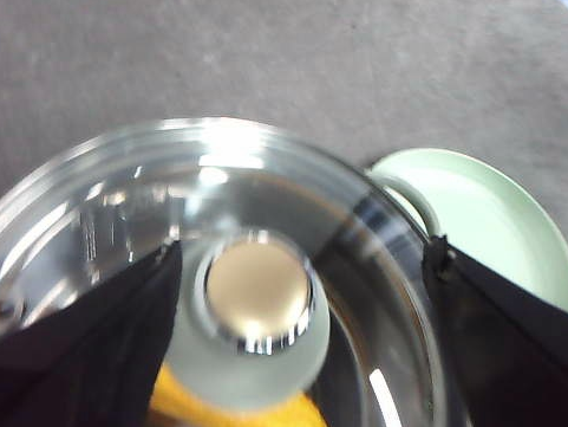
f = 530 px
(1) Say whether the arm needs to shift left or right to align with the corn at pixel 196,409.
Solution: left
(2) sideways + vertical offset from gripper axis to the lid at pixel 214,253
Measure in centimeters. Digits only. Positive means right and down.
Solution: (-3.5, 3.9)
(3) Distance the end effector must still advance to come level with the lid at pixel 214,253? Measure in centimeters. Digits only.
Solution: 6.4
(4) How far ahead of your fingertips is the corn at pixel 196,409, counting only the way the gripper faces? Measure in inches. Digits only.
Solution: 1.5
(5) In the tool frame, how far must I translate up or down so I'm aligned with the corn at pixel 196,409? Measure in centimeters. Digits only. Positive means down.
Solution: 8.8
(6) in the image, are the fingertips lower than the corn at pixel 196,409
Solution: no
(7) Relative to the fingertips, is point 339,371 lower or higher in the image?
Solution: lower
